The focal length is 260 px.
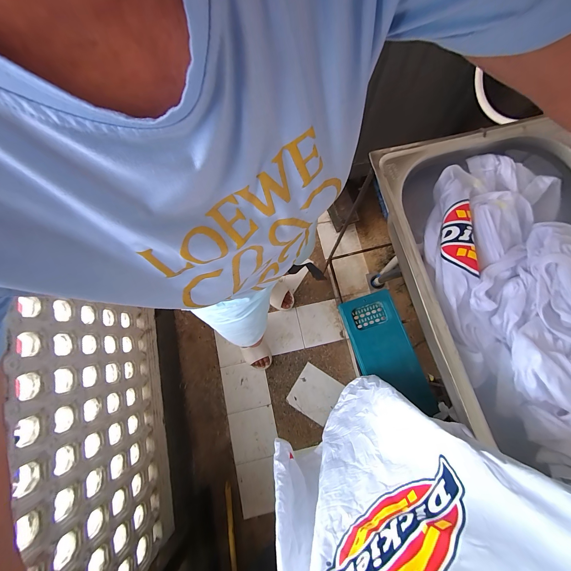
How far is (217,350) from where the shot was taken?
1175 millimetres

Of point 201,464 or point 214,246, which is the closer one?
point 214,246

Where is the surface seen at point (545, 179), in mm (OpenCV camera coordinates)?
(464, -189, 457)

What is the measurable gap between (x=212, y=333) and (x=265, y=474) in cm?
62.7

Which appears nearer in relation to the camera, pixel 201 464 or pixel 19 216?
pixel 19 216

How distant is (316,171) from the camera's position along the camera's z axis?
202mm

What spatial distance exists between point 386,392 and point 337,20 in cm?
59.7

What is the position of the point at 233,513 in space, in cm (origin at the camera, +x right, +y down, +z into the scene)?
(-20.7, 91.6, 102.9)

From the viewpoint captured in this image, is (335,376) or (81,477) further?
(335,376)

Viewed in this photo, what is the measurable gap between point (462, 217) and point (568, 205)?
249 mm

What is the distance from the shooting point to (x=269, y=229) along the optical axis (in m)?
0.216

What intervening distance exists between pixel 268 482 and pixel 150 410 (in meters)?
0.562

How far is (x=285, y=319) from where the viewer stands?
1212 millimetres

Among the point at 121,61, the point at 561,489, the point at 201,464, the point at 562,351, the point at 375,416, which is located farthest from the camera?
the point at 201,464

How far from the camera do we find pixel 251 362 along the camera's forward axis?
1129mm

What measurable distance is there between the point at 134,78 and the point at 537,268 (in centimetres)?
56.3

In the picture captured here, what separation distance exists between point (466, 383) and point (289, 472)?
0.461 metres

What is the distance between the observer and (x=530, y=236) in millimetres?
443

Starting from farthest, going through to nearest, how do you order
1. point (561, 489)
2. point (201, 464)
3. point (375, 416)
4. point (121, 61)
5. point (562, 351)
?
point (201, 464), point (375, 416), point (562, 351), point (561, 489), point (121, 61)

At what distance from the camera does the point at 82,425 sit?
65.3 centimetres

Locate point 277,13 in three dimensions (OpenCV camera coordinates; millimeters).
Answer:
(-4, -130, 122)

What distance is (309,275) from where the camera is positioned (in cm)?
124.5

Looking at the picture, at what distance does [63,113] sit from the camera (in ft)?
0.351
